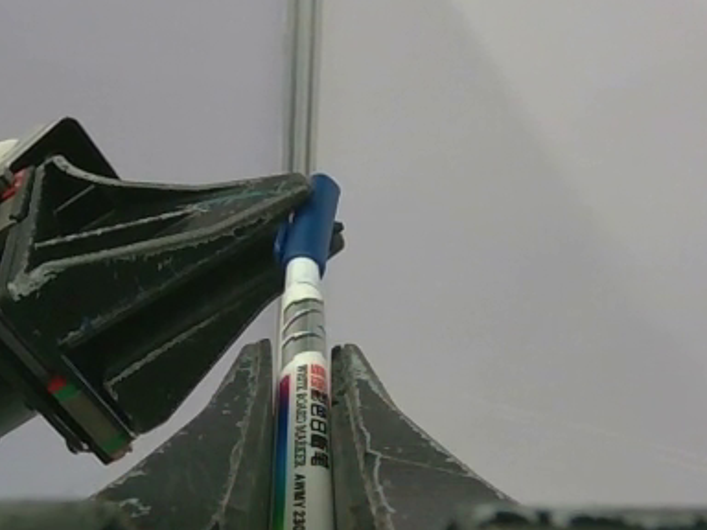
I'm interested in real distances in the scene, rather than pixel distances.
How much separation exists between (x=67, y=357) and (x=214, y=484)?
144 mm

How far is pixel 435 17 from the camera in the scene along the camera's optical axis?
0.864 metres

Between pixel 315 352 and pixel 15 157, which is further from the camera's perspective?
pixel 15 157

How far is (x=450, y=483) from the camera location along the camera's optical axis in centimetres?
8.4

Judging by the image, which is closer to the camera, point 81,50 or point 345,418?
point 345,418

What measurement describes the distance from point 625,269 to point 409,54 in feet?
1.087

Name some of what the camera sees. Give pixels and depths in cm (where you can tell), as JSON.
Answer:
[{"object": "blue cap", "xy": [313, 219], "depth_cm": 20.8}, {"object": "white marker", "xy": [302, 460]}]

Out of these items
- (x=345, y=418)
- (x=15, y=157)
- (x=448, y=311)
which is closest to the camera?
(x=345, y=418)

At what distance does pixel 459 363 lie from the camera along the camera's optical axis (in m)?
0.880

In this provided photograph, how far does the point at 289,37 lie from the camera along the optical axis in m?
0.968

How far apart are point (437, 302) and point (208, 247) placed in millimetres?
695

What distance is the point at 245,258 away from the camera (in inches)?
8.53

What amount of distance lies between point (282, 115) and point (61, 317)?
790 mm

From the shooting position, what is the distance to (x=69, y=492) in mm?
796

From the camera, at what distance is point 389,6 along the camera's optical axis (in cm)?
89.9

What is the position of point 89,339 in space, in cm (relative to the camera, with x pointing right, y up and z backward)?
(-7.1, -2.0, -21.1)

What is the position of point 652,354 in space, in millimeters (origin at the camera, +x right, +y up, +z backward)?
(277, -83, -752)

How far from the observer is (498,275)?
0.843 metres
